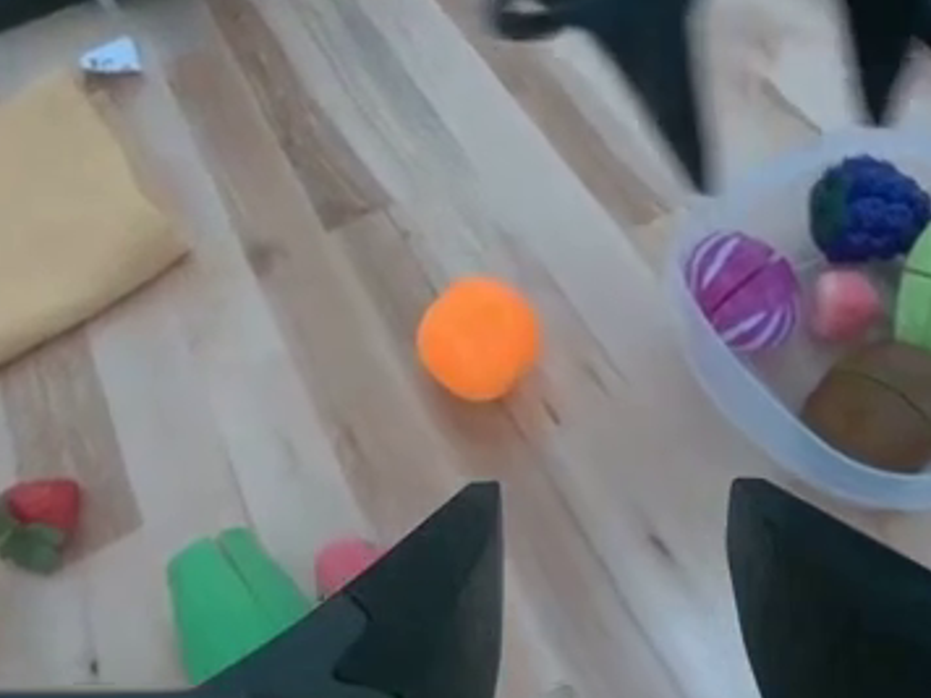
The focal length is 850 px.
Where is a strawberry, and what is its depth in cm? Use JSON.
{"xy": [30, 513], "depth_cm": 34.7}
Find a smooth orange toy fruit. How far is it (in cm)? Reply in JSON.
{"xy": [477, 330], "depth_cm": 35.7}
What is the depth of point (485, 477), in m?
0.371
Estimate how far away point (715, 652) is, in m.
0.326
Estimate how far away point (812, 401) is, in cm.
33.8
